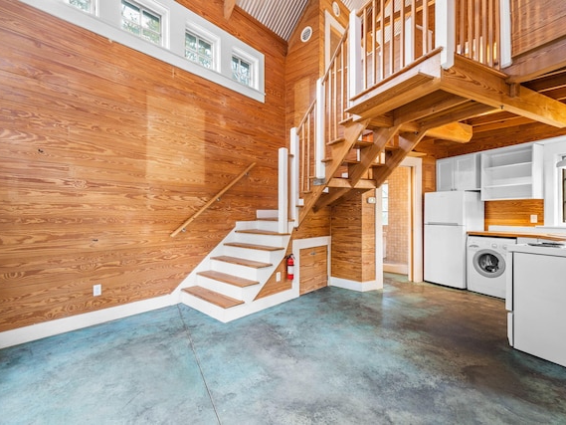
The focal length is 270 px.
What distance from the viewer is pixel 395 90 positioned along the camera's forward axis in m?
2.22

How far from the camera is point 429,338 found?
268cm

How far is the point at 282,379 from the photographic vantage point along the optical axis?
78.3 inches

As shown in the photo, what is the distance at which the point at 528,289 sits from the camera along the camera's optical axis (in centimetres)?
245

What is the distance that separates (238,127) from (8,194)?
2.81 m

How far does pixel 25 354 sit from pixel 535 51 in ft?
16.0

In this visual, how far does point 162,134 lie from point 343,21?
413 cm

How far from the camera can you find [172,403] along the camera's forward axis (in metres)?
1.71

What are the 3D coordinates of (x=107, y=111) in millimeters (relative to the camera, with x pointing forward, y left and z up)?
(2936, 1933, 1104)

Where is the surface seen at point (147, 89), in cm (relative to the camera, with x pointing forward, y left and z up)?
(324, 164, 149)

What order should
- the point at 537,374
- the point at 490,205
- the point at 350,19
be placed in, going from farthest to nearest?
the point at 490,205 > the point at 350,19 > the point at 537,374

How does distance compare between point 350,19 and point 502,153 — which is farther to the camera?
point 502,153

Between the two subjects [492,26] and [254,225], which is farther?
[254,225]

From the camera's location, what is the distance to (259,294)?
332 cm

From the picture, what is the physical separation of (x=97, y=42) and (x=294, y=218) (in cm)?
297

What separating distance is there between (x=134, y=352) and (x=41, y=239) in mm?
1432

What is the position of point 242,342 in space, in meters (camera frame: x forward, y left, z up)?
(2.52, 0.38, -1.21)

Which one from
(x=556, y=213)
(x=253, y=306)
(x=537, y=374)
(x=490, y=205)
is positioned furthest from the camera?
(x=490, y=205)

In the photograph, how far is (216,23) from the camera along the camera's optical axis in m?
3.98

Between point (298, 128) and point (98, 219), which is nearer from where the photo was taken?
point (98, 219)

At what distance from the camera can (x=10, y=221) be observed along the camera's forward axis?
238 cm

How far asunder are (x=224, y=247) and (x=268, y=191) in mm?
1274

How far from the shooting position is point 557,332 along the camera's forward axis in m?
2.27
